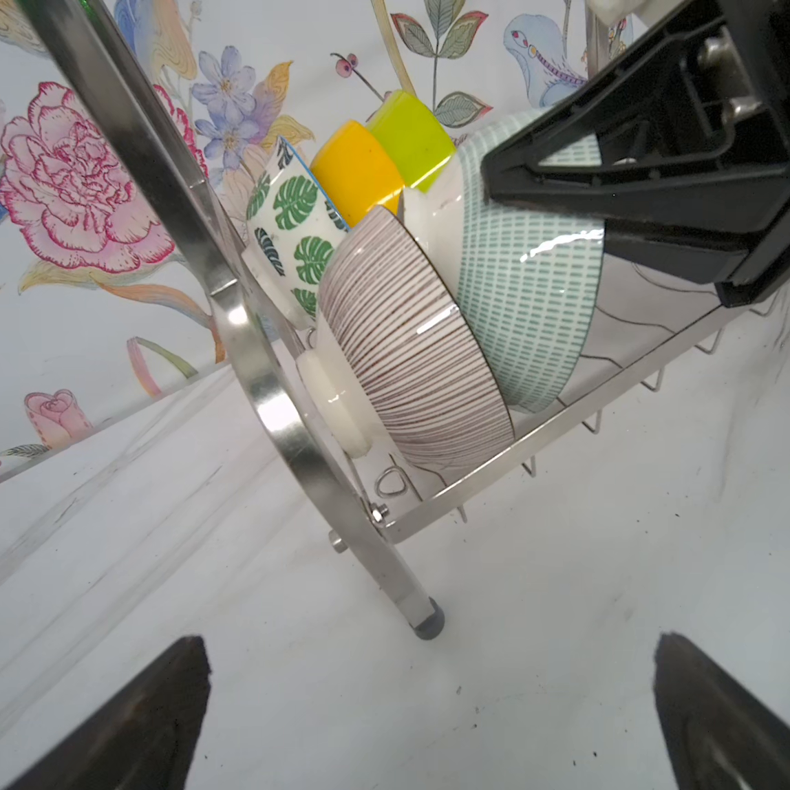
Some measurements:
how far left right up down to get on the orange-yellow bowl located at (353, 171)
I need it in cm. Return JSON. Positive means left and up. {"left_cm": 3.8, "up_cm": 8.0}
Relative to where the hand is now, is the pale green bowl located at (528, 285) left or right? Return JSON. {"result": "right"}
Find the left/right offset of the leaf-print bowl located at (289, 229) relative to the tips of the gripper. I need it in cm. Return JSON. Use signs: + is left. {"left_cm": 6.9}
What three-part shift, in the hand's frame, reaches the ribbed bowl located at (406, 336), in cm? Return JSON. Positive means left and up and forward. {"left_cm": 0.7, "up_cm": 3.7, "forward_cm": 8.6}
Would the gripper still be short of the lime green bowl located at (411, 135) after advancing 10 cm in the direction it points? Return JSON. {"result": true}
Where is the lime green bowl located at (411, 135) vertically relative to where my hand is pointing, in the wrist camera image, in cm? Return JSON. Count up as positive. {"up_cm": 9.6}
